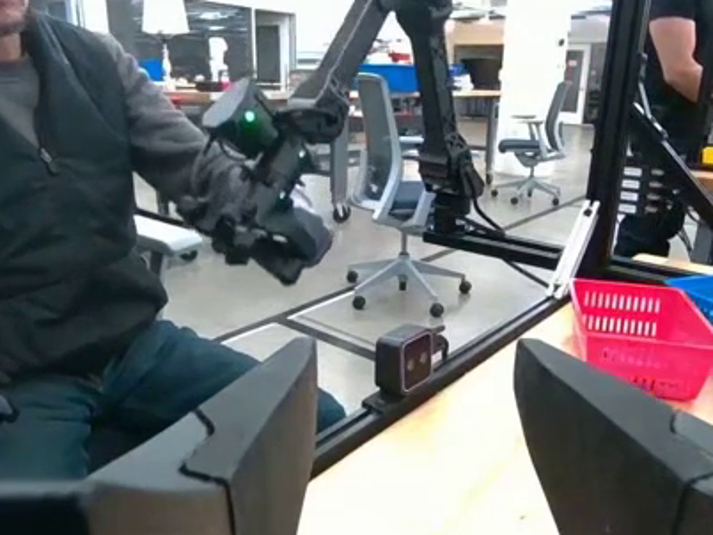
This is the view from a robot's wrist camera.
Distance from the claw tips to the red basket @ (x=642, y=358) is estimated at 44 cm.
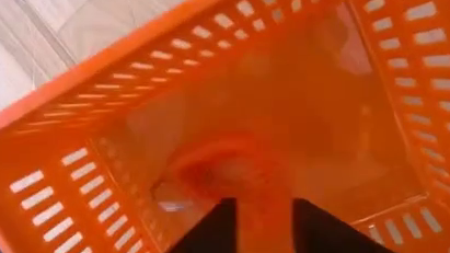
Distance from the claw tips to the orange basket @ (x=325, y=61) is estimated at 7 cm.
